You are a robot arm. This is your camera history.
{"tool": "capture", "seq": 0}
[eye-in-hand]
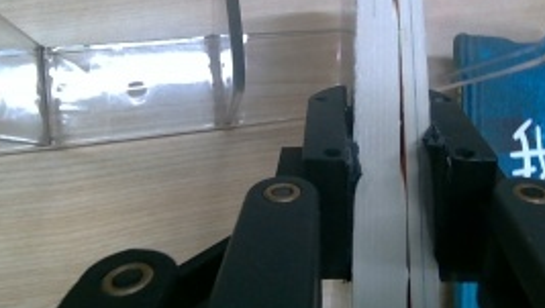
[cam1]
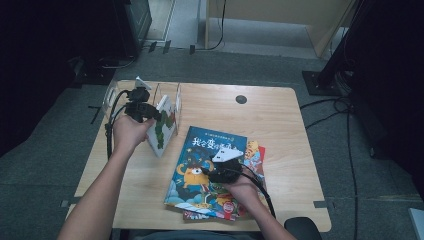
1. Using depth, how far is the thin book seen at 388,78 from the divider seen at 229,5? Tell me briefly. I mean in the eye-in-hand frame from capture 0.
Straight line: 15.6 centimetres.
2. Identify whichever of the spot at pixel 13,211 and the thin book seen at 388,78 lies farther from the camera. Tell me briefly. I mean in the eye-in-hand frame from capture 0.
That's the spot at pixel 13,211.
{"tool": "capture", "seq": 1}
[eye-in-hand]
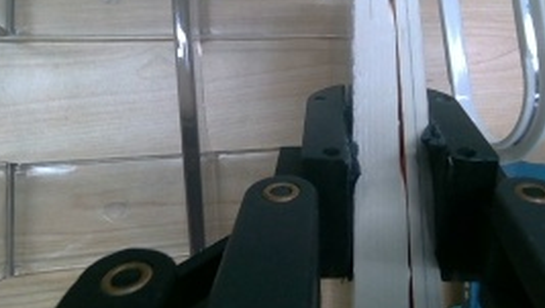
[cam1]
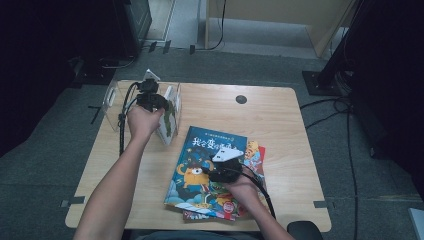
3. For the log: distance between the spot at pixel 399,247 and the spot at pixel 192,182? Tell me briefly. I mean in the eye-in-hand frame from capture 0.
The distance is about 15.5 centimetres.
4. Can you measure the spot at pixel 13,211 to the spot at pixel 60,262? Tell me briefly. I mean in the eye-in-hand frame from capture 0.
Somewhere around 3.1 centimetres.
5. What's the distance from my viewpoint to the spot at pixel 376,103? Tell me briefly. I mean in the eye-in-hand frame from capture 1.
9.2 centimetres.
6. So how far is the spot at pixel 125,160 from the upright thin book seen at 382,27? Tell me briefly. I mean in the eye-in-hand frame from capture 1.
I get 14.9 centimetres.
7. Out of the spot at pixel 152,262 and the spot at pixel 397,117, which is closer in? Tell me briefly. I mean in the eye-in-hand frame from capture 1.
the spot at pixel 152,262
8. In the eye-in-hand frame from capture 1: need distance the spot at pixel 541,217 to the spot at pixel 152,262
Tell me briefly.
It's about 5.7 centimetres.
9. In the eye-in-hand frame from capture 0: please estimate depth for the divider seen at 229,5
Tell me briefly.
23.0 centimetres from the camera.
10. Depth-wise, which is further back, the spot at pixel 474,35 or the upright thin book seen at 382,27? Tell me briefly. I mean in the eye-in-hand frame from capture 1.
That would be the spot at pixel 474,35.
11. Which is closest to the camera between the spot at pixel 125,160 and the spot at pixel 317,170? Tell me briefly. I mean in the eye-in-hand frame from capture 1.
I'd say the spot at pixel 317,170.
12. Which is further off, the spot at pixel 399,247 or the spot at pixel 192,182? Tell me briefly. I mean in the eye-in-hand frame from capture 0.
I'd go with the spot at pixel 192,182.
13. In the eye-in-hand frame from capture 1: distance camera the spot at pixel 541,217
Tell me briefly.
That's 6.3 centimetres.
